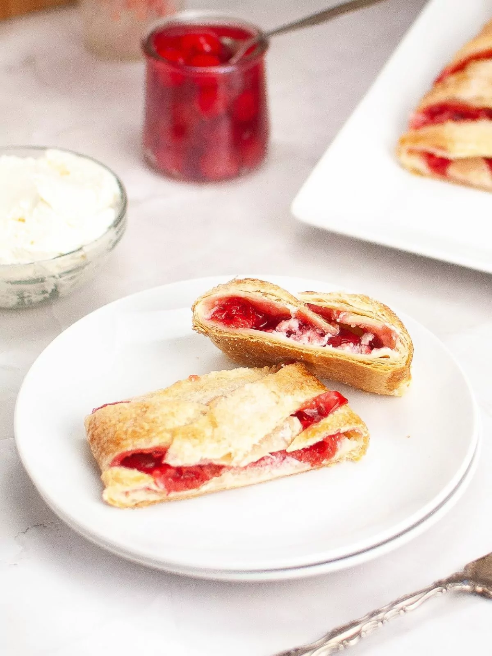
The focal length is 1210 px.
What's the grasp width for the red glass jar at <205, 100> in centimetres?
6.9 centimeters
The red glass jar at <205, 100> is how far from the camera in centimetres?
68.0 centimeters
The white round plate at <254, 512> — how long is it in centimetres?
18.2 centimeters
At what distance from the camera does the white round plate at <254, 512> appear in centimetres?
47.1 centimeters
